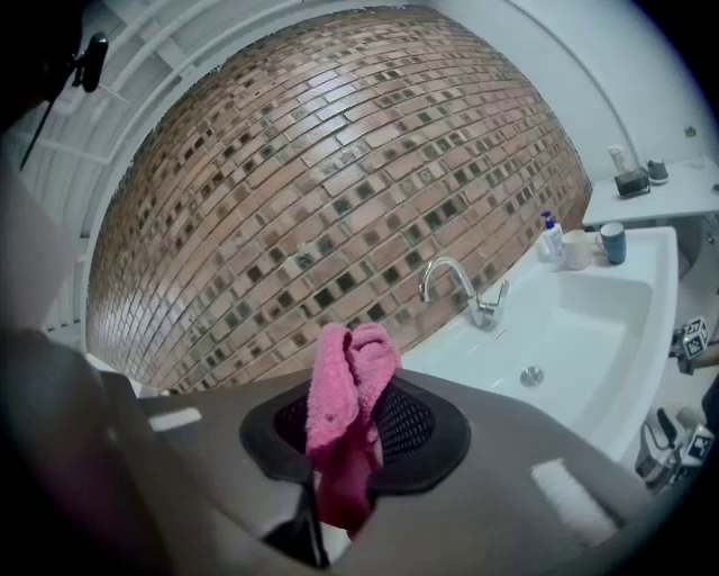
The estimated depth of point [309, 250] from the camera is 45.4 centimetres.
From the lens, point [494, 323] is about 40.6 centimetres away.
Point [262, 188] has a depth from the camera of 42.3 centimetres.
